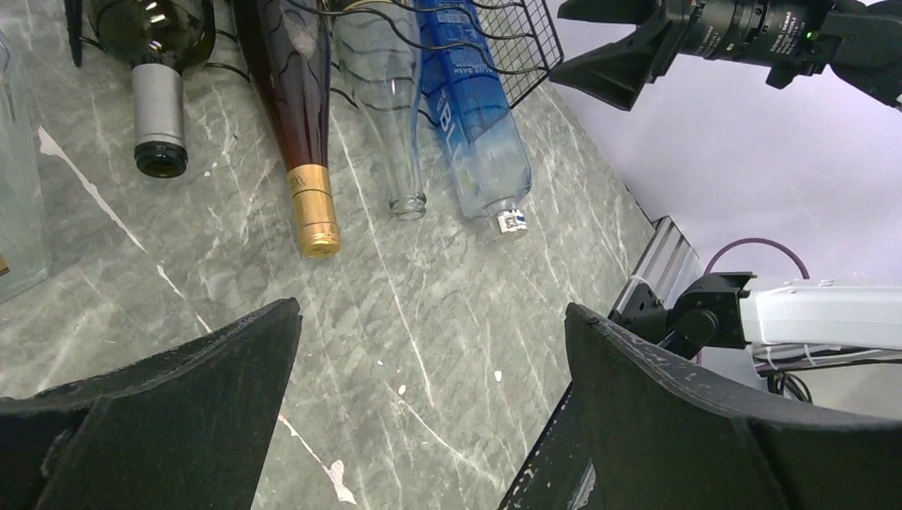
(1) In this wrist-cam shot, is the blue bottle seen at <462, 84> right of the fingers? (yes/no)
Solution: yes
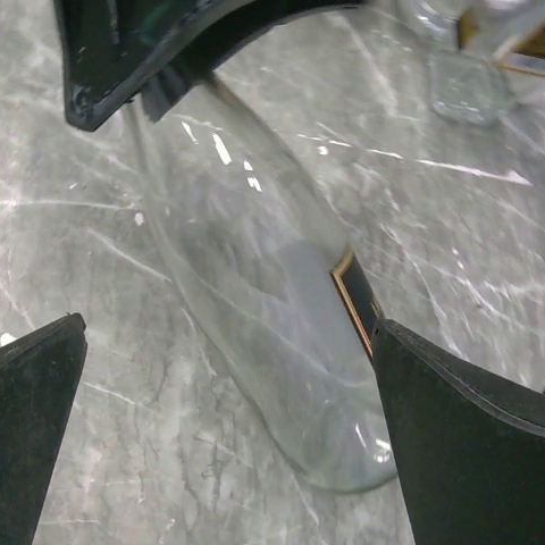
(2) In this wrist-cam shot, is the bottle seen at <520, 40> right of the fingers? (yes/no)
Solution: yes
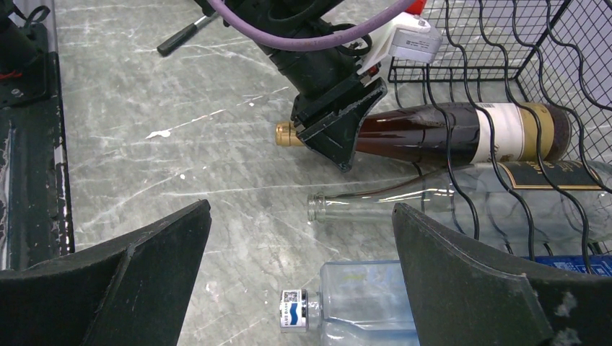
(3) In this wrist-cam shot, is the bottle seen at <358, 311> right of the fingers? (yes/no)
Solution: yes
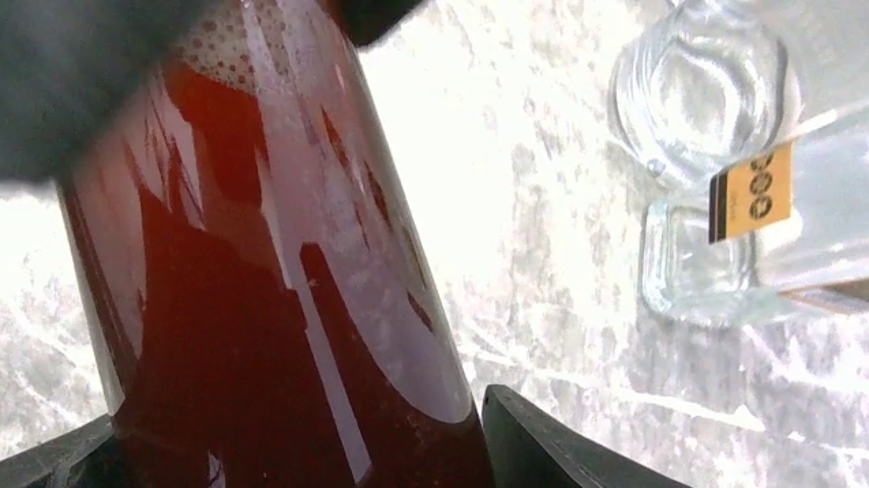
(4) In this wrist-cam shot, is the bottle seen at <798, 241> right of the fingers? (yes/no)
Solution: yes
